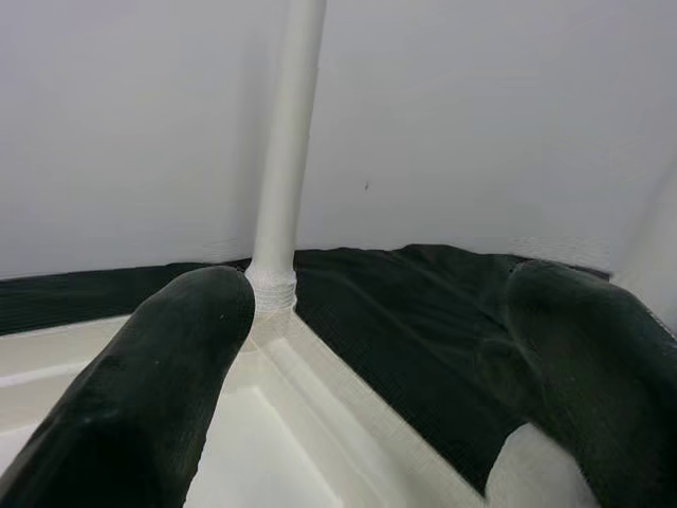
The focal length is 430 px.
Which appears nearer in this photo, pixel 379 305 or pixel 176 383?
pixel 176 383

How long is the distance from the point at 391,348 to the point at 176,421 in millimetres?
360

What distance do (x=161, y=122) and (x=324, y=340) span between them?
26.4cm

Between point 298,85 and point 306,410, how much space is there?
23.8 centimetres

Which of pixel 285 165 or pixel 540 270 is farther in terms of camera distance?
pixel 285 165

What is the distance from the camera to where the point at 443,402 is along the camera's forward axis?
345mm

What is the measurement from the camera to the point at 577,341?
0.075m

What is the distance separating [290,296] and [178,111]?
0.718 ft

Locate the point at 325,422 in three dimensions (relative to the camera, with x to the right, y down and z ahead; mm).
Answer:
(-10, 114, 291)

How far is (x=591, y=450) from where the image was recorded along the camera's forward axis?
72 mm

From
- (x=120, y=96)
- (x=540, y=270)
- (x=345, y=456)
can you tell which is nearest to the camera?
(x=540, y=270)

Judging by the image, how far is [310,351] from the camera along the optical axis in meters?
0.348

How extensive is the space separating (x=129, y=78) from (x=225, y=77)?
0.090 metres

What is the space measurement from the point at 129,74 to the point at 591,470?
44.7 cm

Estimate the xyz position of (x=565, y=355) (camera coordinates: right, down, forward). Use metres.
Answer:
(0.041, 0.018, 0.078)

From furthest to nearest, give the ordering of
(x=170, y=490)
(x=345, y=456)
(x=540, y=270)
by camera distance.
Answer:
(x=345, y=456)
(x=540, y=270)
(x=170, y=490)

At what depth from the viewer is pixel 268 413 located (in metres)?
0.298

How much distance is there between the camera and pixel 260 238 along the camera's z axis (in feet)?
1.235

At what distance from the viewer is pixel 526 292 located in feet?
0.299

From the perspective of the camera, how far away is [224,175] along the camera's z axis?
47.2cm

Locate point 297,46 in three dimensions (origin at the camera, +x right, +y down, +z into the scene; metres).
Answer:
(-0.032, -0.155, 0.317)

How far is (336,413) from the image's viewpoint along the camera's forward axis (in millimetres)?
297

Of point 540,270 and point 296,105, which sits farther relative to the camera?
point 296,105
